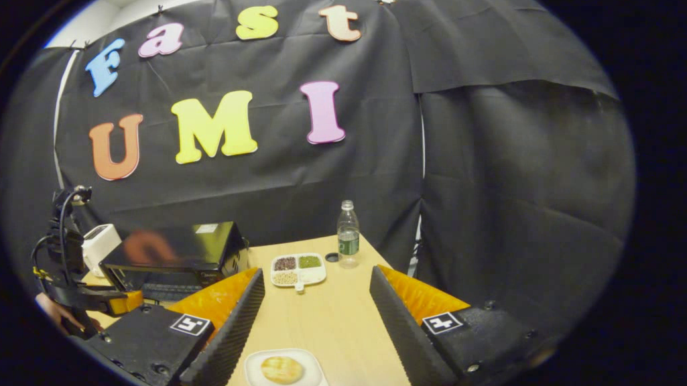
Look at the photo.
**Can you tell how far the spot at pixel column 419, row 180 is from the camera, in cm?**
100.8 cm

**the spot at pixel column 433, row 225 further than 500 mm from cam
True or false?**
true

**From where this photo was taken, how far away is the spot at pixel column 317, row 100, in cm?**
83.4 cm

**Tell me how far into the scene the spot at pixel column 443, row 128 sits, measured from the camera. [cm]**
83.3 cm

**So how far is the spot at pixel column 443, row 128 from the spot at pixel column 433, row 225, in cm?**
51.3 cm

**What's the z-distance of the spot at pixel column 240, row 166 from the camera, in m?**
0.789 m

